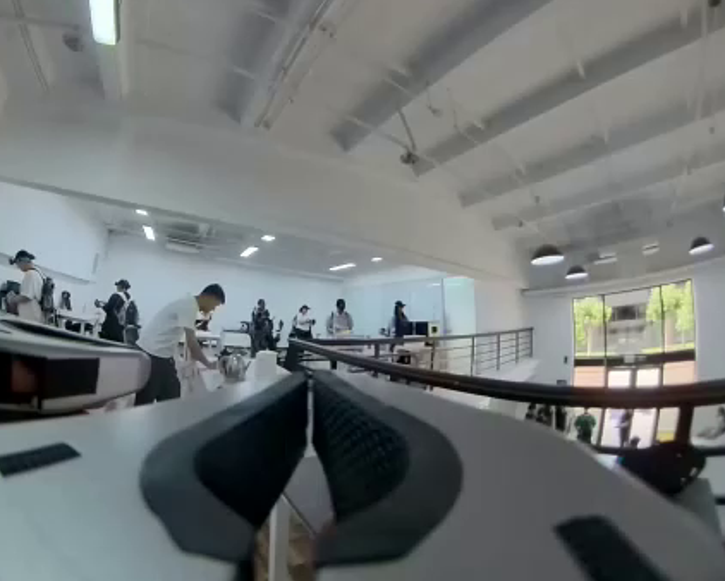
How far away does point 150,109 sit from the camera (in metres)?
1.67

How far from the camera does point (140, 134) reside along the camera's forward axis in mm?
1652

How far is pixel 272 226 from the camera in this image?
8.349 feet

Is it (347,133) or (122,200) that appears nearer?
(122,200)

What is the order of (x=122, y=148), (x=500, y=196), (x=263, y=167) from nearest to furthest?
(x=122, y=148) < (x=263, y=167) < (x=500, y=196)

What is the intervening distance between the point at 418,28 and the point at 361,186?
2.05 m

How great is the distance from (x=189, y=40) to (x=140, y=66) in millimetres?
613

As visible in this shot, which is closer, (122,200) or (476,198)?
(122,200)

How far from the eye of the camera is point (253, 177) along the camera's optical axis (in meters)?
2.42

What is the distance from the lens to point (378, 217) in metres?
3.54

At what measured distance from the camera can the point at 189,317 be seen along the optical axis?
187.9 cm

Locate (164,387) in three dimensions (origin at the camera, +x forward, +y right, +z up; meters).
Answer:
(1.692, -1.527, -0.849)

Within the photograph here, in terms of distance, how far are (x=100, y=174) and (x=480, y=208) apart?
6.08 m

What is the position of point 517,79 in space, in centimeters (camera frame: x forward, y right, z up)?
(217.9, 185.8, 220.1)

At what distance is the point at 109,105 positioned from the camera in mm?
1393

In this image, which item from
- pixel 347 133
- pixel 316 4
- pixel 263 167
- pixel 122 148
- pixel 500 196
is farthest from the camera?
pixel 500 196

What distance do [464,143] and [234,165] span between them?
302.9cm

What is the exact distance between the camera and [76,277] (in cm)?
356.9

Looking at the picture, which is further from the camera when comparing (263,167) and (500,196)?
(500,196)

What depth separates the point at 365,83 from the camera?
84.90 inches

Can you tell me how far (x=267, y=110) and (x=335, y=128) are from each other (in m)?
0.98

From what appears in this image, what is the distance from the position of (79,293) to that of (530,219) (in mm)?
9948

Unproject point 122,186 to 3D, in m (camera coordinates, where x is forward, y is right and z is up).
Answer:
(1.599, -2.143, 0.871)
